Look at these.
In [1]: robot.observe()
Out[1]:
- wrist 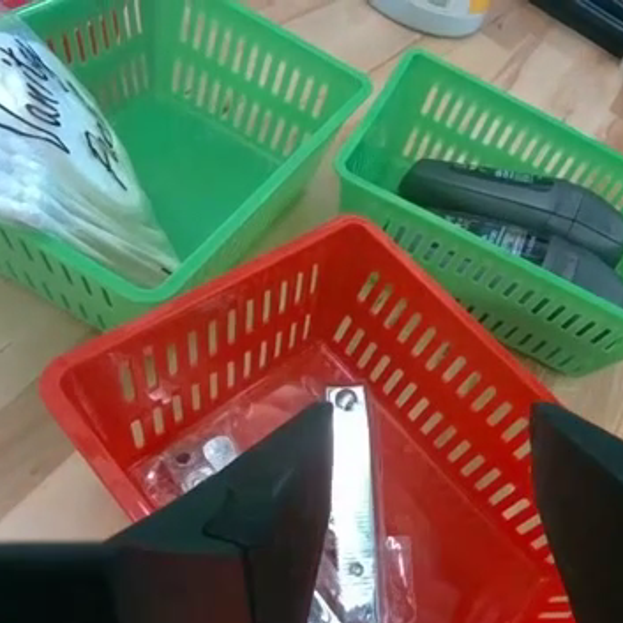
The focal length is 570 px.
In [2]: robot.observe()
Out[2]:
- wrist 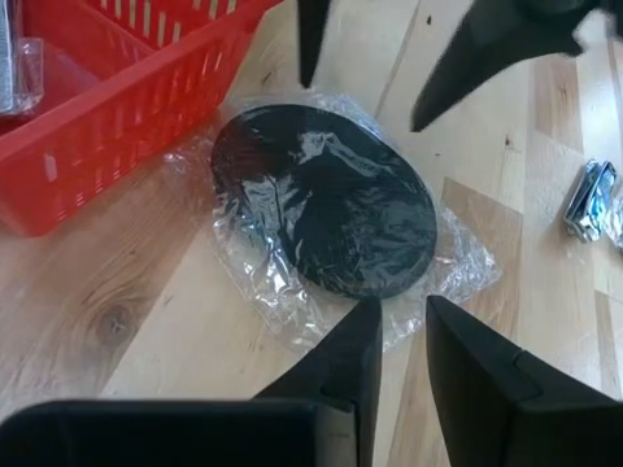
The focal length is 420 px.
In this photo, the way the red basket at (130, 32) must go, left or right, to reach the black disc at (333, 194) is right.
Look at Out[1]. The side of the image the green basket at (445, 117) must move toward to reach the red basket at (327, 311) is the left.
